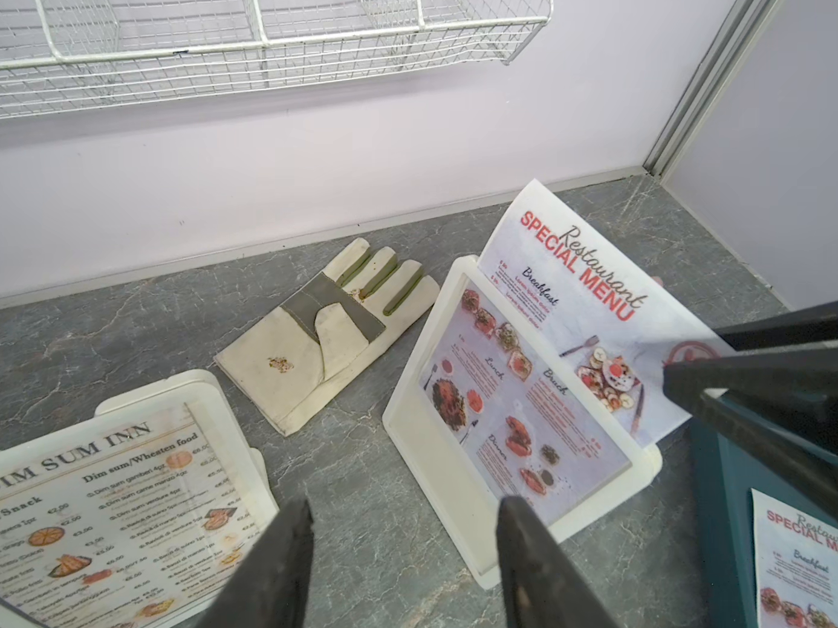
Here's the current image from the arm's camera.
> how far do I still have to push forward to be even with the SPECIAL MENU sheet @ 583,286
1: 72 mm
2: 122 mm
3: 43 mm
2: 122 mm
> For this frame, decide whether the end effector is aligned with the SPECIAL MENU sheet @ 583,286 to within 43 mm.
1: Yes
2: No
2: No
